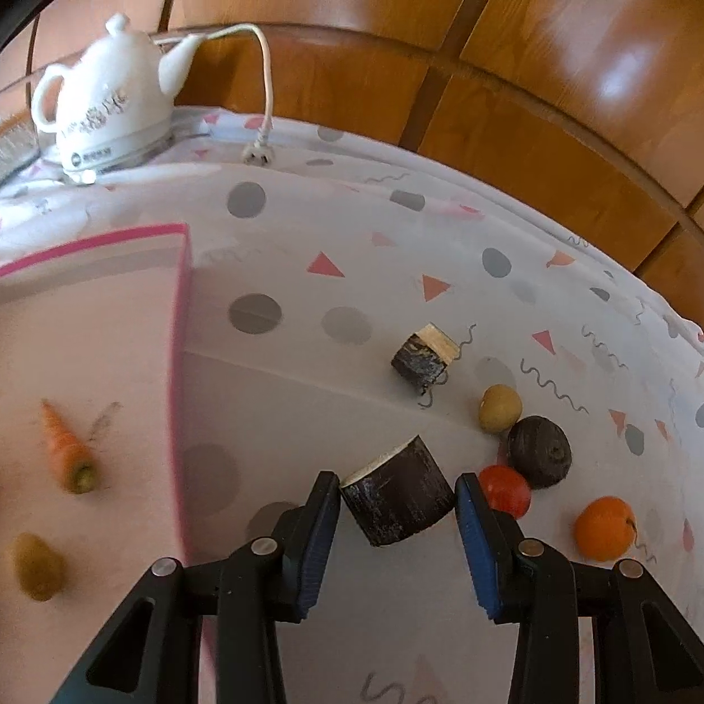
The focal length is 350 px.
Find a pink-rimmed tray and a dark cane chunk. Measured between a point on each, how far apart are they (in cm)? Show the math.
Pink-rimmed tray: pixel (173, 359), depth ≈ 11.8 cm
Dark cane chunk: pixel (396, 499), depth ≈ 10.2 cm
Difference across the image ≈ 10.1 cm
Depth difference = 11.8 - 10.2 = 1.6 cm
Straight-line distance = sqrt(difference across the image^2 + depth difference^2) = sqrt(10.1^2 + 1.6^2) = 10.2 cm
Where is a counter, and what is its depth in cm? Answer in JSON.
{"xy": [510, 314], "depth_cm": 26.2}
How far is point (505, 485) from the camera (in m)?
0.152
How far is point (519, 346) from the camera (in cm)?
24.4
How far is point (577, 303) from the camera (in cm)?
30.3
